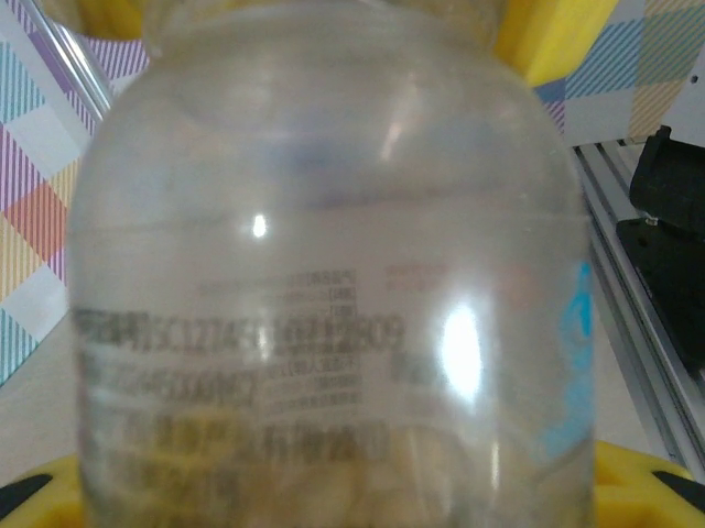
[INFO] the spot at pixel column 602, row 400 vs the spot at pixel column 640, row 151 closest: spot at pixel column 602, row 400
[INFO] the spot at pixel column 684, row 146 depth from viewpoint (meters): 0.315
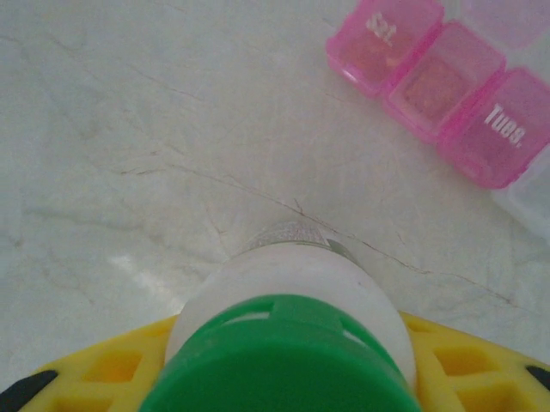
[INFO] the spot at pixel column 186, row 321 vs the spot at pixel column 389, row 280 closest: spot at pixel column 186, row 321
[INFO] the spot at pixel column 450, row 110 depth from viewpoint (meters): 0.126
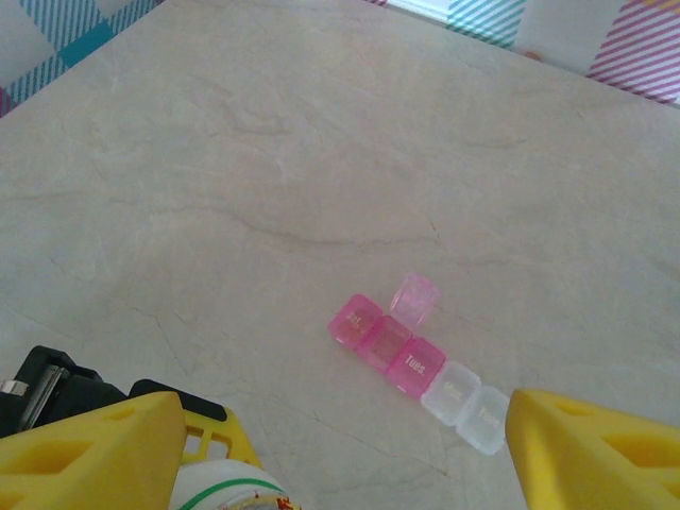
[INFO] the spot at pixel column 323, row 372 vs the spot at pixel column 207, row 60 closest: spot at pixel column 323, row 372
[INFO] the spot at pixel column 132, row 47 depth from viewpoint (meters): 0.552
